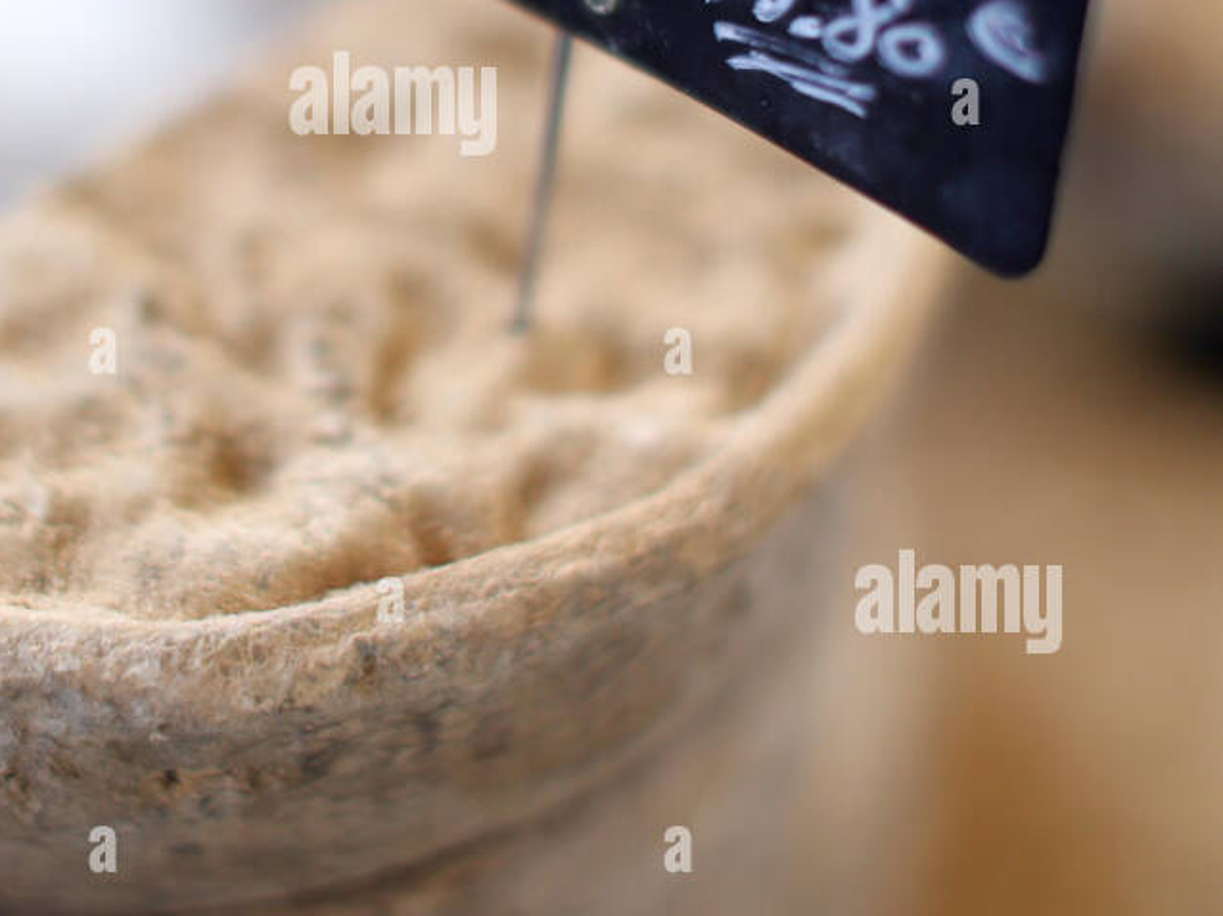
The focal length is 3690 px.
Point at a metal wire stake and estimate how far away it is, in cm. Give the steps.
Position in the image: (541, 184)
Endpoints: (520, 330), (566, 31)
Size in the image = sqrt((566 - 520)^2 + (330 - 31)^2) = 303 px
Real size: about 3.4 cm
Depth = focal length * real size / size in the image = 3690 * 3.4 / 303 = 41.4 cm
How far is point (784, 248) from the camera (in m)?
0.441
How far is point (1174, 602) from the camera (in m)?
0.554
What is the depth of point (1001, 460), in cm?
59.0
